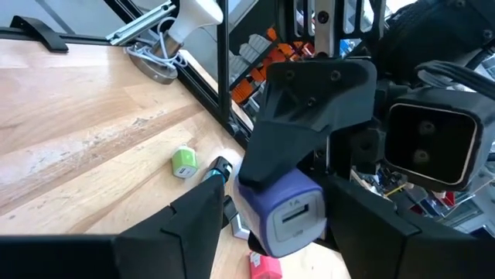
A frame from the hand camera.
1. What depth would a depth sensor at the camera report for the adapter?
344 mm
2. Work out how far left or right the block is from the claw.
right 3 mm
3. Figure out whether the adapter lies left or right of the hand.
left
